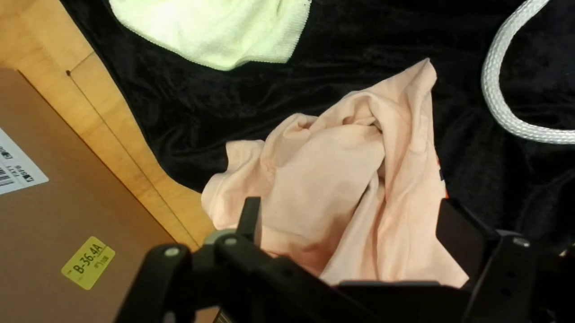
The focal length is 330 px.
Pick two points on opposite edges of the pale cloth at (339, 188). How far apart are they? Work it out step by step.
Real size ~ 22.1 cm
Opposite edges: (205, 210), (439, 173)
Size in the image = sqrt((439 - 205)**2 + (210 - 173)**2) = 237 px
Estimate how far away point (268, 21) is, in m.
0.308
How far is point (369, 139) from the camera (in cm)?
28.4
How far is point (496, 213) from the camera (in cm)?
31.4
